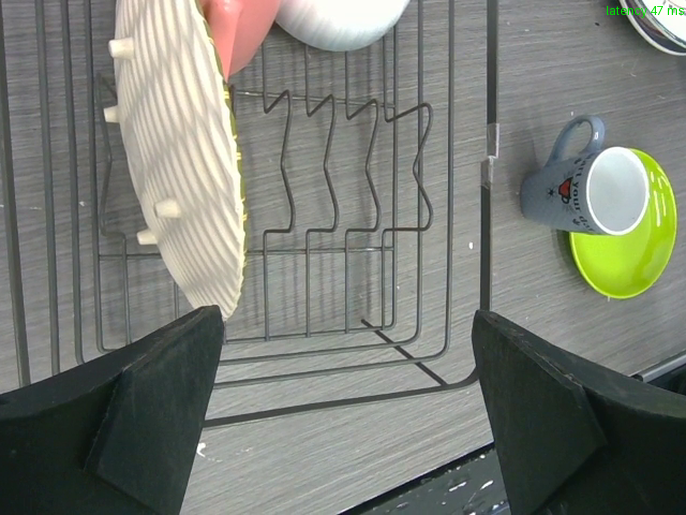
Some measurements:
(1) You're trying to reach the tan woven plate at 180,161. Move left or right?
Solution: left
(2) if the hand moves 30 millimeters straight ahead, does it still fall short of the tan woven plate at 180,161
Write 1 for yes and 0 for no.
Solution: 1
